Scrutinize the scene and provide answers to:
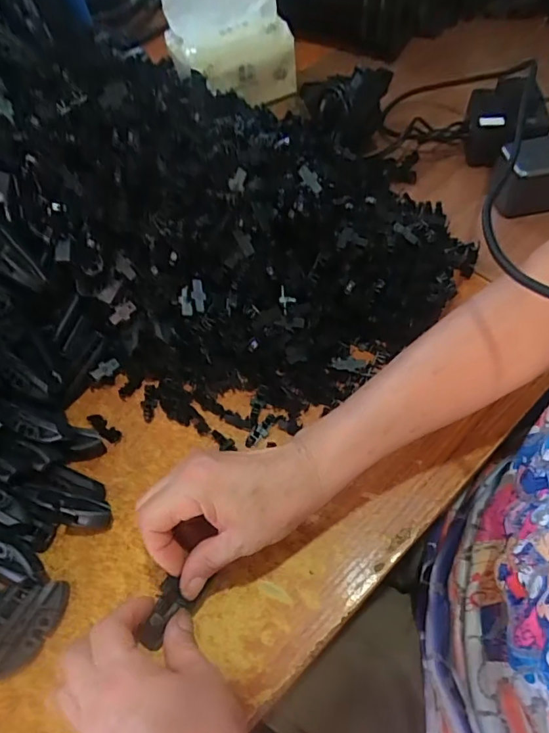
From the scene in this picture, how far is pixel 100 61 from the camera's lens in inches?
18.74

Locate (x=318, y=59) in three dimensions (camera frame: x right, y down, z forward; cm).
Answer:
(6.7, -42.6, 79.4)

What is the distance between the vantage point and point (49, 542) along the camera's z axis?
1.214 ft

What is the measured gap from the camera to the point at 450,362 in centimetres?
31.5

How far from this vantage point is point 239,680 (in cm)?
30.4

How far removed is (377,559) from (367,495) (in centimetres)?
5.3

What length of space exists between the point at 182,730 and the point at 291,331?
0.307 metres

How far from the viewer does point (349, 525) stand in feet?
1.196

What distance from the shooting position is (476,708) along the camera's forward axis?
0.297 meters

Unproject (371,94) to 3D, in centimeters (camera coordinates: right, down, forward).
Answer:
(10.9, -28.5, 59.2)

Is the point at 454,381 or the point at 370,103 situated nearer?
the point at 454,381

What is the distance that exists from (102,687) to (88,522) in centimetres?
13.6

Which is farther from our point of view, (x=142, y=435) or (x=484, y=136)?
(x=484, y=136)

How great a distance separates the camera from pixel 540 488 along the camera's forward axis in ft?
0.990

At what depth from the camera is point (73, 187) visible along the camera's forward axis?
447 millimetres

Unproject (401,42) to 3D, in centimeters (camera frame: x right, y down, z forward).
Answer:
(20.1, -48.2, 84.8)

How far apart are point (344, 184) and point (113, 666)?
1.502ft

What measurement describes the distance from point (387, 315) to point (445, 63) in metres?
0.539

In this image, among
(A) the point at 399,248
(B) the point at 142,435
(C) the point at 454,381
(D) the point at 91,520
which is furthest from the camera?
(A) the point at 399,248

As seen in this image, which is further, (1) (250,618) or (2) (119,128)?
(2) (119,128)

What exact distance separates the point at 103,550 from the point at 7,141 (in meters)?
0.363

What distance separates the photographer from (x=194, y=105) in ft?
1.457

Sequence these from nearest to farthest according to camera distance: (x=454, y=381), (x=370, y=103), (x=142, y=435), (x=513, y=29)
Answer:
(x=454, y=381) < (x=142, y=435) < (x=370, y=103) < (x=513, y=29)
